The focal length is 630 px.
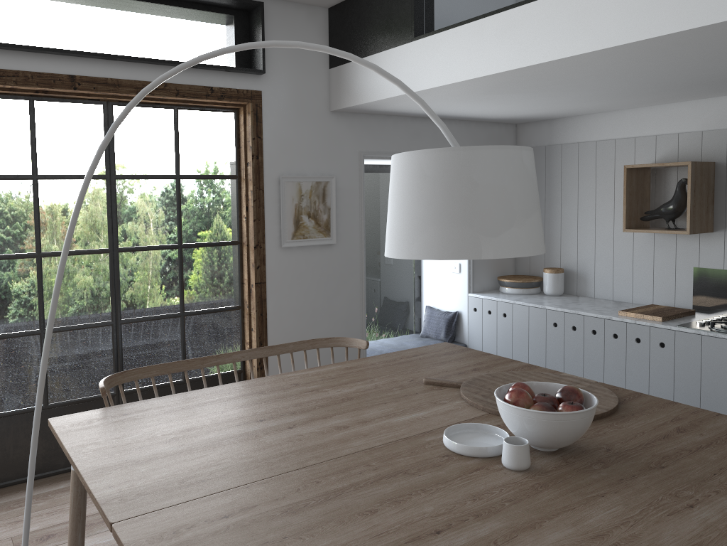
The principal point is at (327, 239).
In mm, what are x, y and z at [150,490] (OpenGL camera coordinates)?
(-496, -706, -1762)

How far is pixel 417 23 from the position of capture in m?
3.58

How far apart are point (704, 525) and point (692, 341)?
2.45 meters

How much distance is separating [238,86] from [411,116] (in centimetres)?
140

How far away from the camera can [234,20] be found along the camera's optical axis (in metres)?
4.04

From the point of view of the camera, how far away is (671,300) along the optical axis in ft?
14.2

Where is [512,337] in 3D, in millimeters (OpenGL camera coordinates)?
(1415, -745, -4774)

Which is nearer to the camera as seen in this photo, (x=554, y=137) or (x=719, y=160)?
(x=719, y=160)

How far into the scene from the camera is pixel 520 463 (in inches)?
72.1

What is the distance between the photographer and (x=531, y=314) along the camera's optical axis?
462 cm

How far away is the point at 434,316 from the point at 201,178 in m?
2.44

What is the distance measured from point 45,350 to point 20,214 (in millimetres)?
1726

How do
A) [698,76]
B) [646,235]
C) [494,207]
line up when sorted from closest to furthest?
1. [494,207]
2. [698,76]
3. [646,235]

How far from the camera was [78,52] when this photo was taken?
3.37 m

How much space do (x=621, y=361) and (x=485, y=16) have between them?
7.80 ft

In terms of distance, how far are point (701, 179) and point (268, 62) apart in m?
2.85

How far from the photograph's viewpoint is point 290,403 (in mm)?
2486

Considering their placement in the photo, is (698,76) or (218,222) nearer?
(698,76)

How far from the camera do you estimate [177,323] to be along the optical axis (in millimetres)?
3956

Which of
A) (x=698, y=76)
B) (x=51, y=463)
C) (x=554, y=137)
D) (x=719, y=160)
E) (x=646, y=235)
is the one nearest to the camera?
(x=698, y=76)

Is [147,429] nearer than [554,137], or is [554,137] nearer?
[147,429]

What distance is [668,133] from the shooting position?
14.1ft

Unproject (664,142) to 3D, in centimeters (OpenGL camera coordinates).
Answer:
(231, 66, -430)
